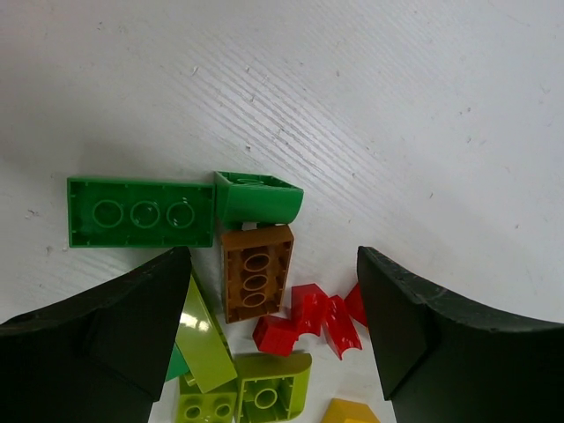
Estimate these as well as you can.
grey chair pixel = no grey chair in view
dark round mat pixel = no dark round mat in this image
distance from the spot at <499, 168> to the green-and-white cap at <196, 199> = not in view
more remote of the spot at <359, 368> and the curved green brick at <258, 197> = the spot at <359, 368>
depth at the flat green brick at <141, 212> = 16.1 centimetres
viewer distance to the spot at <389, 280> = 10.3 centimetres
